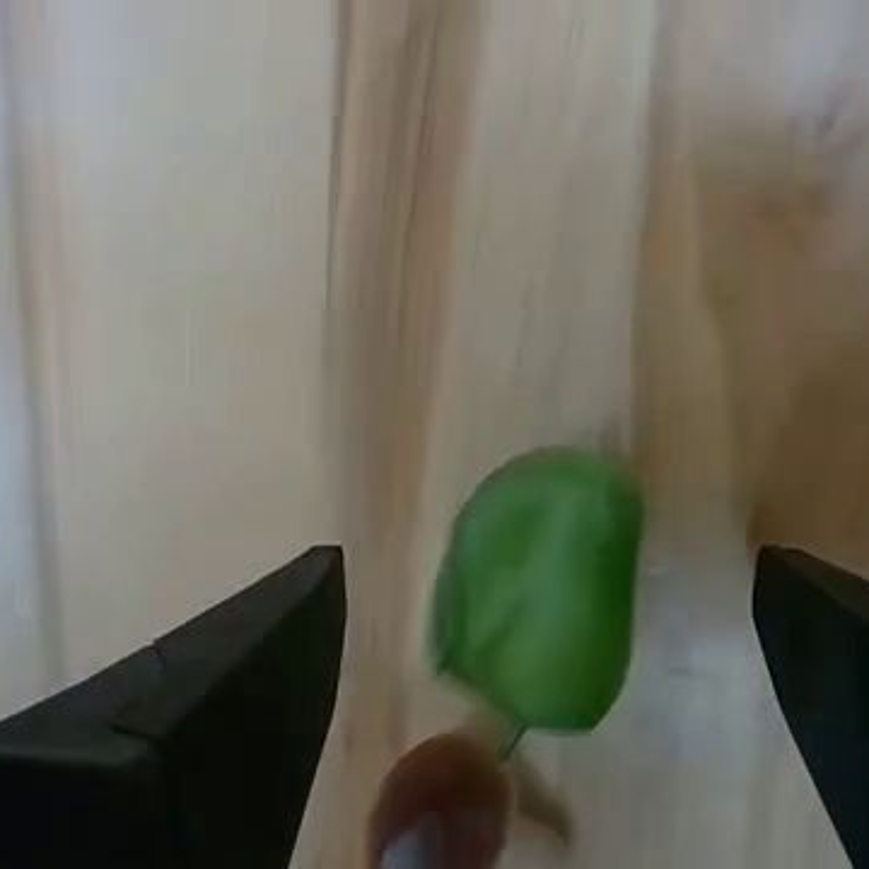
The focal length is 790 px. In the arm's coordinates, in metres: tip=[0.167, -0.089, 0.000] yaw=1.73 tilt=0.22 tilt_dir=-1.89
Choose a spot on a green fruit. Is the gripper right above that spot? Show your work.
Green fruit: pixel (537, 575)
Where the gripper would land: (554, 578)
Offset right in the image ≈ -0.001 m
Offset up in the image ≈ 0.005 m
Image right, in the arm's axes = (cos(yaw), sin(yaw)) = (cos(1.73), sin(1.73)) = (-0.159, 0.987)
Image up, in the arm's axes = (-sin(yaw), cos(yaw)) = (-0.987, -0.159)
Move = offset right · image right + offset up · image up = -0.001 · (-0.159, 0.987) + 0.005 · (-0.987, -0.159) = (-0.005, -0.002) m
Goal = tip + move = (0.167, -0.089) + (-0.005, -0.002) = (0.162, -0.091) m
Distance to move = √((-0.005)² + (-0.002)²) = 0.005 m
Lined up (within 0.02 m)? 0.005 < 0.02, so yes
